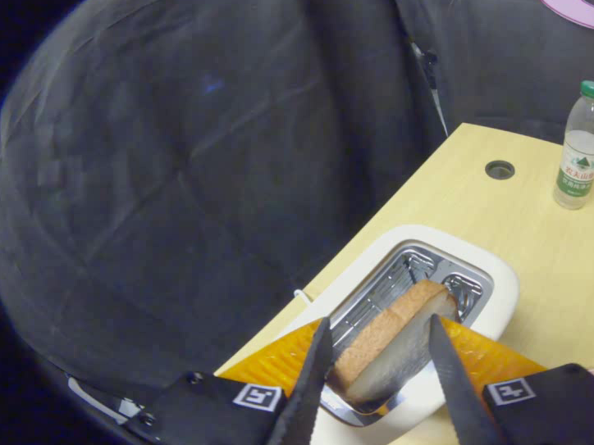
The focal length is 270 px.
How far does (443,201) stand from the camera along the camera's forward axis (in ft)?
1.274

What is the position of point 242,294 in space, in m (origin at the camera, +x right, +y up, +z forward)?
(-0.118, -0.163, 0.524)

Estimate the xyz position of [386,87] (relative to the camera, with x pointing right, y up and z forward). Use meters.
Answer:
(0.162, 0.320, 0.463)

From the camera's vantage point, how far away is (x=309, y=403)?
0.080m

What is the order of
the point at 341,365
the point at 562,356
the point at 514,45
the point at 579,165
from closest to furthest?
the point at 341,365 < the point at 562,356 < the point at 579,165 < the point at 514,45

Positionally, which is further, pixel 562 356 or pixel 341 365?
pixel 562 356

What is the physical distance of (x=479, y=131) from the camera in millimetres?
458

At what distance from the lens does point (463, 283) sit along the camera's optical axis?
0.461 ft

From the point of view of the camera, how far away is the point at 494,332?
0.108m

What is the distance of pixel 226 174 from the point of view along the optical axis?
425mm

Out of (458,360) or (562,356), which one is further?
(562,356)

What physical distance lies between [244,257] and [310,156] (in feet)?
0.793

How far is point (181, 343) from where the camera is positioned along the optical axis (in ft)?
1.658

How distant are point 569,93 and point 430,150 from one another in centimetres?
38.5

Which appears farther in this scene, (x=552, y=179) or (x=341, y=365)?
(x=552, y=179)

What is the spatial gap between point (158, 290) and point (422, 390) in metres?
0.476

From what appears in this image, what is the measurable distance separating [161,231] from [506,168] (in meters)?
0.614

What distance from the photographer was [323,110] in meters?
0.446

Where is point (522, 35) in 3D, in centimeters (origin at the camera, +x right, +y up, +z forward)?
(36.1, 40.9, 23.5)

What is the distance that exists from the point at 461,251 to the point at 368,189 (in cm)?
43.7

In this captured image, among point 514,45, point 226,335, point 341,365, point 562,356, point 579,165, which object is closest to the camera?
point 341,365

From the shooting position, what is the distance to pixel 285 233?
20.14 inches

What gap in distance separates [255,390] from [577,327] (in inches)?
13.37
